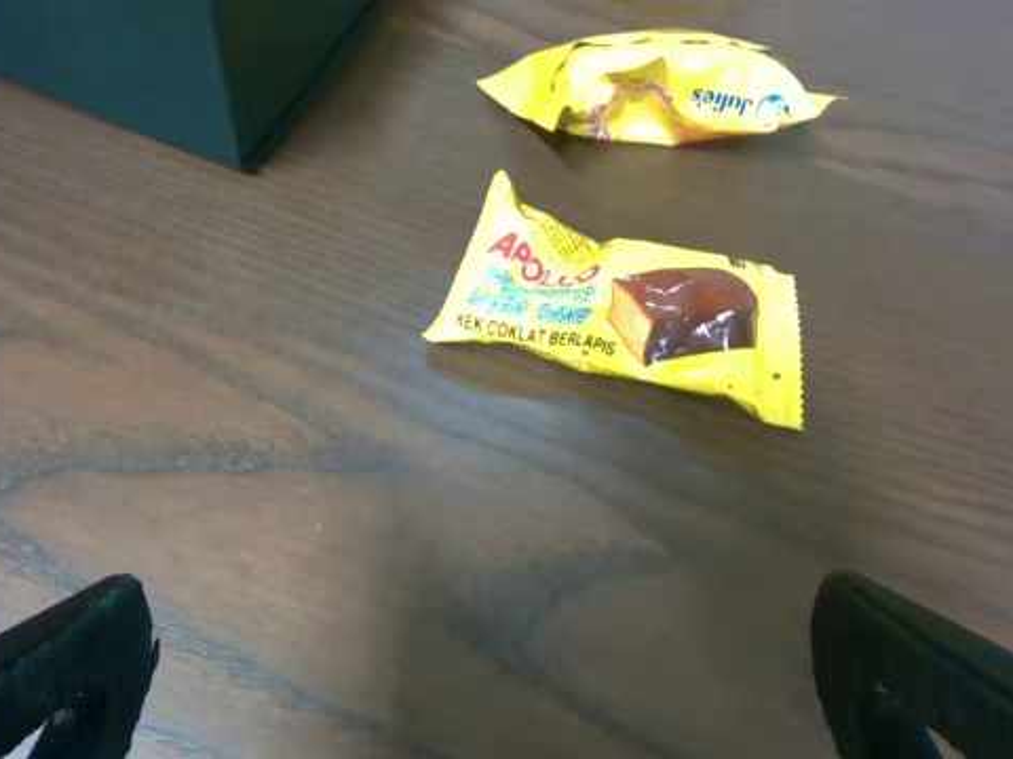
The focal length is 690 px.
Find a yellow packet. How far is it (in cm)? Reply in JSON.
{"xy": [661, 315], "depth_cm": 19.5}
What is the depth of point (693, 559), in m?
0.188
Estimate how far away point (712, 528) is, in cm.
19.3
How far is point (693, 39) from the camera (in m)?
0.238
